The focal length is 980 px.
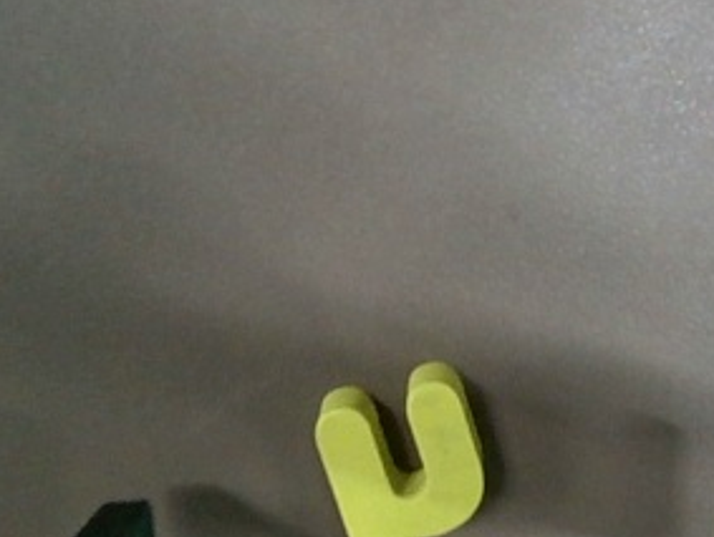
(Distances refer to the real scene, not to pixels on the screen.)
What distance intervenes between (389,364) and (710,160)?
0.197 feet

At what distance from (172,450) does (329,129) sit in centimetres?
5.8

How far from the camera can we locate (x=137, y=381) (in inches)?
6.45

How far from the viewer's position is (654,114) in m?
0.144

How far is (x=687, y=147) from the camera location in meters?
0.145

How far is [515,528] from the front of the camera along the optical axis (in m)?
0.165

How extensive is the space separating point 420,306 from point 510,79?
3.8 centimetres

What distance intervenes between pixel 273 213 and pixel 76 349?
1.50 inches

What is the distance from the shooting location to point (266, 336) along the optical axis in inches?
6.29

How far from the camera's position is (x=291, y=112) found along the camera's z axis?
5.88 inches

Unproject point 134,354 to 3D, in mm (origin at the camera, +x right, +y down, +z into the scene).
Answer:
(-34, 13, 163)

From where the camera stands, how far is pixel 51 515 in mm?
172

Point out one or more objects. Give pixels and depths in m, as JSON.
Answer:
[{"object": "yellow lowercase letter", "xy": [404, 485], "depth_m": 0.161}]

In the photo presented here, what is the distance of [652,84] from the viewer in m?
0.143

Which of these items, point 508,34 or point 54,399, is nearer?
point 508,34

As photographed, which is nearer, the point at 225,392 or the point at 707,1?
the point at 707,1

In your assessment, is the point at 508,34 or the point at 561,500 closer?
the point at 508,34

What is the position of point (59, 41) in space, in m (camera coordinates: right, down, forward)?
(-0.044, -0.034, 0.150)
